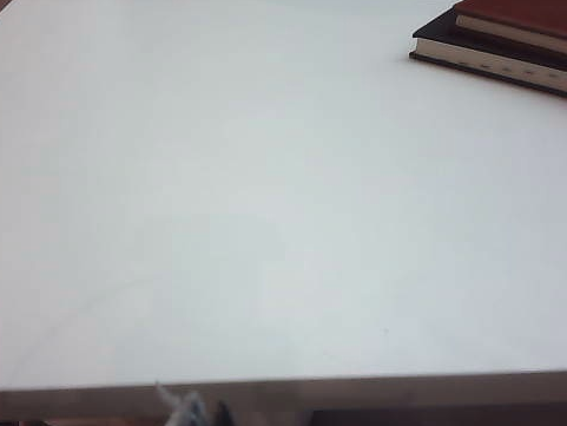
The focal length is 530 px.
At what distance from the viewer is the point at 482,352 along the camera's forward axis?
0.839ft

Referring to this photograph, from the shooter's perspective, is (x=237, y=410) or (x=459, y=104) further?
(x=459, y=104)

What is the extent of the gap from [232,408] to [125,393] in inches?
1.93

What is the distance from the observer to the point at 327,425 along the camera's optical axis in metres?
1.029

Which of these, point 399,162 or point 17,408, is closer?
point 17,408

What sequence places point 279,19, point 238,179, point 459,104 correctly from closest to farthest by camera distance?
point 238,179 → point 459,104 → point 279,19

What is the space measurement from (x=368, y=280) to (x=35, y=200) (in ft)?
0.717

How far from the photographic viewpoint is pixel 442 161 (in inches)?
15.13

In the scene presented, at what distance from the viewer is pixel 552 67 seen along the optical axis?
0.458 m

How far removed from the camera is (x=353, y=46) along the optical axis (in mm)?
551

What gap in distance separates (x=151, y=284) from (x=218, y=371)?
6.8 centimetres

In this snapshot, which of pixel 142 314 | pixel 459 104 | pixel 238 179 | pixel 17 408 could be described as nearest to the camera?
pixel 17 408

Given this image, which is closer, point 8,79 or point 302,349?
point 302,349

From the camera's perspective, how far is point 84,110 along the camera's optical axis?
44.0 cm

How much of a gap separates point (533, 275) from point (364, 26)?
15.20 inches

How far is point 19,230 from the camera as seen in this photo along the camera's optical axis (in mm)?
320

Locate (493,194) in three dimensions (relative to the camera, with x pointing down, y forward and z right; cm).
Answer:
(-1.2, 35.4, 13.5)

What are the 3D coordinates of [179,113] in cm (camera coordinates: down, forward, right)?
(-8.2, 43.6, -8.6)

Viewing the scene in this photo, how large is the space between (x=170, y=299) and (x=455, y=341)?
14.3cm

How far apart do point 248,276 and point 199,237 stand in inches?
1.73

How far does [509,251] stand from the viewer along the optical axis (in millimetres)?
311

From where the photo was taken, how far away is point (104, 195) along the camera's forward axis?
34.9 cm

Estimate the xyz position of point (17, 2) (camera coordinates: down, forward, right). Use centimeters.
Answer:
(-26.5, 66.0, -33.6)
